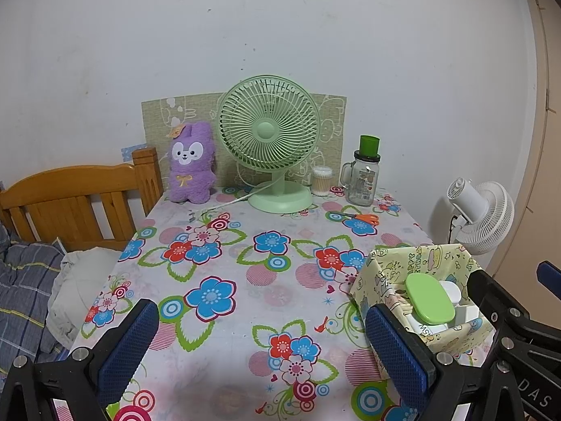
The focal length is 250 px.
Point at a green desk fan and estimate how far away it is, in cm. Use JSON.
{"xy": [268, 126], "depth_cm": 45.9}
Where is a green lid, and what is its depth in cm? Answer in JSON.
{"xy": [430, 301], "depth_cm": 26.6}
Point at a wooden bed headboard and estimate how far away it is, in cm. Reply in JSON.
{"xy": [56, 200], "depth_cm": 70.0}
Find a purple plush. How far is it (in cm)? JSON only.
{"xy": [191, 180], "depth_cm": 63.0}
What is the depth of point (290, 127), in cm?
46.0
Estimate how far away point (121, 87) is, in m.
0.567
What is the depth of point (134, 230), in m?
0.810
